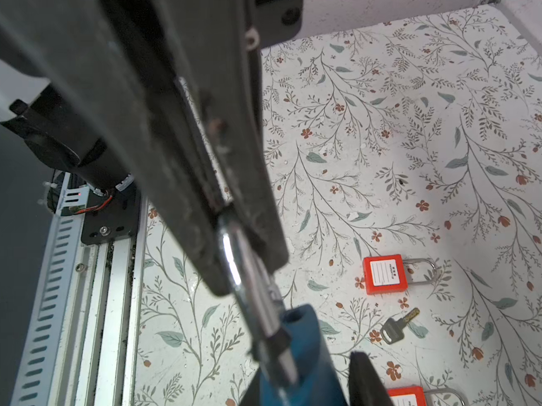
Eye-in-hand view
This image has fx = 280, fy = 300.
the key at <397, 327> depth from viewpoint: 11.5 in
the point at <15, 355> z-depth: 14.5 in
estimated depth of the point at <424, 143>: 15.7 in
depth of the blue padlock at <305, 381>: 2.4 in
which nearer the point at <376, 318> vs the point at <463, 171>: the point at <376, 318>
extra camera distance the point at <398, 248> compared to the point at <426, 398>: 3.0 in
